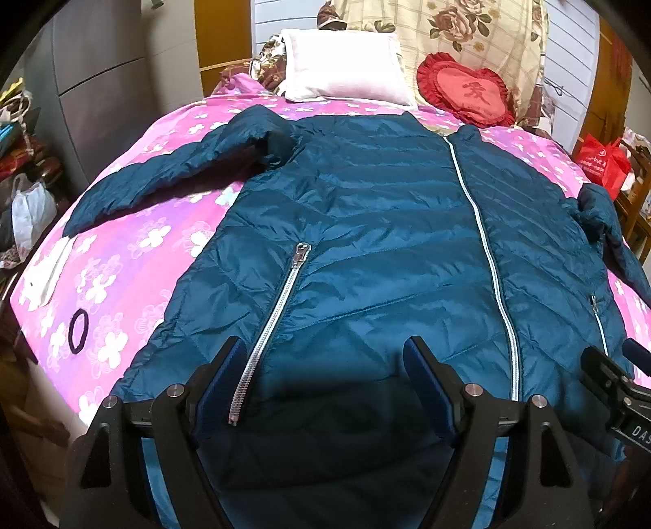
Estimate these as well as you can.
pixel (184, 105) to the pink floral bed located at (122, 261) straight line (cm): 151
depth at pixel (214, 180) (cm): 31
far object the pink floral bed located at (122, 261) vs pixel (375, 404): pink floral bed located at (122, 261)
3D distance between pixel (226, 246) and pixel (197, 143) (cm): 29
